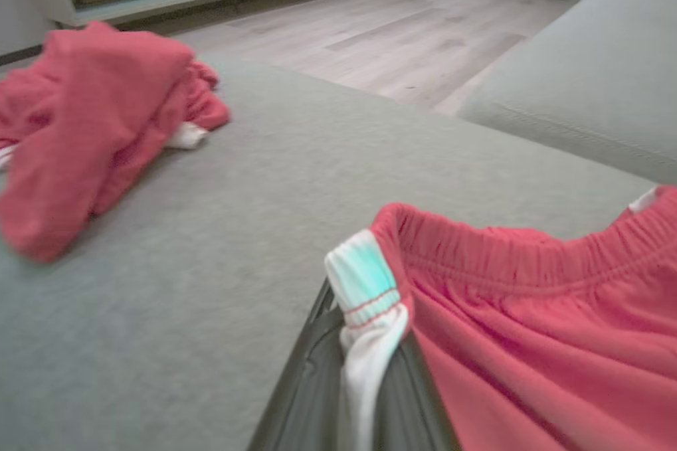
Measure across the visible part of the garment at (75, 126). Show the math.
Actual size ~ 13.1 cm
Edge pixels: (7, 181), (180, 43)
Apparent size = sqrt((180 - 7)**2 + (181 - 43)**2) = 221 px
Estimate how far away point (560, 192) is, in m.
0.20
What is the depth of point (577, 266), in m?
0.15
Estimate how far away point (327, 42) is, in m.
1.64
